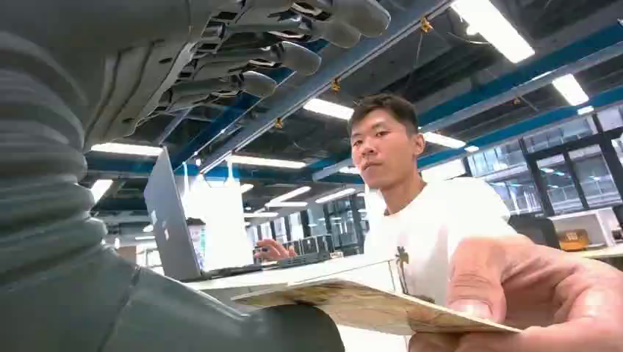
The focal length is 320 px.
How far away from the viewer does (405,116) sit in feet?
2.244

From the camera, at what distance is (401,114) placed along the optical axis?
2.233 feet
